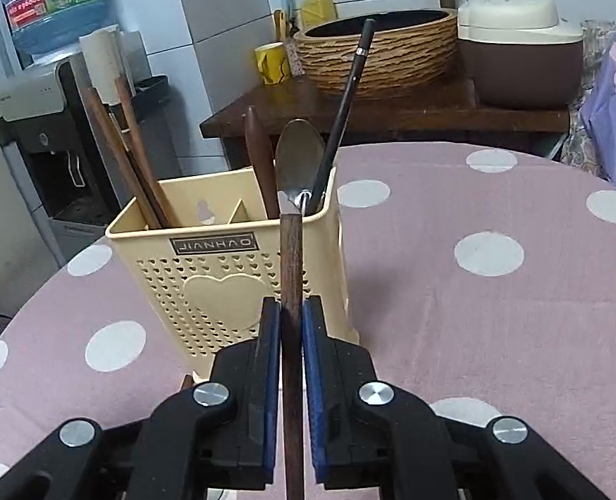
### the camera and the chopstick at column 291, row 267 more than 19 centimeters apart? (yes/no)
No.

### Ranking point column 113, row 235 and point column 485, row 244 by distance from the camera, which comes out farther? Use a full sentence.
Between point column 113, row 235 and point column 485, row 244, the one lying at greater depth is point column 485, row 244.

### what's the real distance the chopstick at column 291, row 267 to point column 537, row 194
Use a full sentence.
Measured in 3D, the distance from the chopstick at column 291, row 267 to point column 537, row 194 is 42.6 centimeters.

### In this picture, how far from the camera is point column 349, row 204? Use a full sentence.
The range from the camera to point column 349, row 204 is 52.6 centimeters.

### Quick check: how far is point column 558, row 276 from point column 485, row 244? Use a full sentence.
The straight-line distance between point column 558, row 276 and point column 485, row 244 is 8.5 centimeters.

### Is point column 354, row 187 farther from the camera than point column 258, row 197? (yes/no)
Yes.

